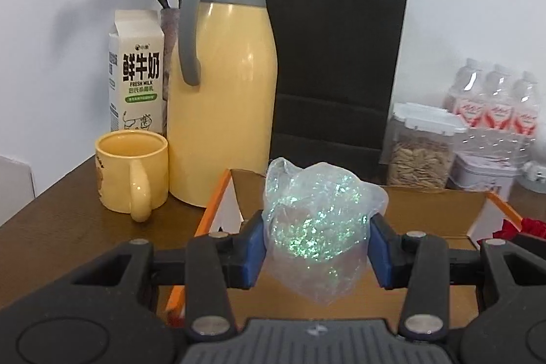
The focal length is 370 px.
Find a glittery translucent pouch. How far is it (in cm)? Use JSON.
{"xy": [319, 209], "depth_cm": 13.9}
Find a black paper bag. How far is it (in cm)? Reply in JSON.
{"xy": [335, 22], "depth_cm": 52.5}
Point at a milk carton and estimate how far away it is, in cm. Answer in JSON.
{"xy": [135, 37], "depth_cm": 46.2}
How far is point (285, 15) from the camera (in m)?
0.531
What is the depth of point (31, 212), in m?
0.337
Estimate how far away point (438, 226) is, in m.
0.435
